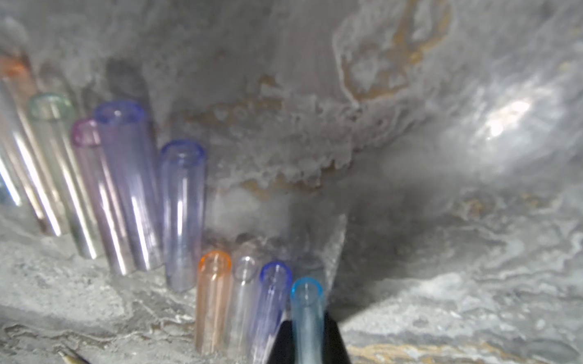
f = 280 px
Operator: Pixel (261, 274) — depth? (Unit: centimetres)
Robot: 9.0 centimetres
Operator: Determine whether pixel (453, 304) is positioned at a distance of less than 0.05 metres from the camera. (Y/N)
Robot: N
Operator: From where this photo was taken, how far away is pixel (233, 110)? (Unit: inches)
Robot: 2.5 inches
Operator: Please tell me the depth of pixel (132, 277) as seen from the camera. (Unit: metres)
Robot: 0.111 metres
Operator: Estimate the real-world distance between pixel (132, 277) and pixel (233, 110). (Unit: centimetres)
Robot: 8.3 centimetres
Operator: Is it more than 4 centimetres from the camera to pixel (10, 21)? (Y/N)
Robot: Y
